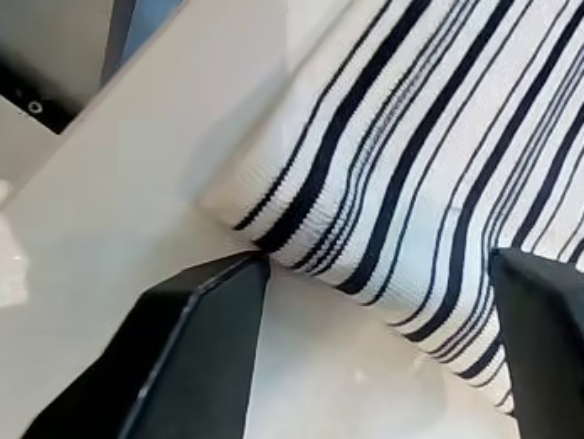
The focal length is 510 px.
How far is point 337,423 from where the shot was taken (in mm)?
113

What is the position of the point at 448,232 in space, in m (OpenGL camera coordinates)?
(0.035, -0.003, -0.109)

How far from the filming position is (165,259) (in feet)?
0.316

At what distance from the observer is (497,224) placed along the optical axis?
0.116m

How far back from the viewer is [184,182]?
3.83 inches

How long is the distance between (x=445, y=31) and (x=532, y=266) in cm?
6.2

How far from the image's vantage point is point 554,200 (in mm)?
126

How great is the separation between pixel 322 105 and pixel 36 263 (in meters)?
0.057

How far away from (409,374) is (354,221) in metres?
0.042

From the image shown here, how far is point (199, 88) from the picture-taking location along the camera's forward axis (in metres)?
0.100

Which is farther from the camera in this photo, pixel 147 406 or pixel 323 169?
pixel 323 169

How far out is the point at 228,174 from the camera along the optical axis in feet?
0.315

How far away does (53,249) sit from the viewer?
0.316 ft

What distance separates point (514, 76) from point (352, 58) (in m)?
0.046

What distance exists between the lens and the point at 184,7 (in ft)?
0.336

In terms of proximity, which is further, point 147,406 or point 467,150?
point 467,150

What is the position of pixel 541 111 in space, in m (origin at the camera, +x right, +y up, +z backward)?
(0.064, 0.028, -0.124)

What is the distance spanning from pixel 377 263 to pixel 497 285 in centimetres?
2.6

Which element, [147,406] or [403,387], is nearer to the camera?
[147,406]

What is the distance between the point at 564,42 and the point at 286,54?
80 mm

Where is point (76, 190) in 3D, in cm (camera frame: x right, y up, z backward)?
(-3.7, 0.5, -9.7)
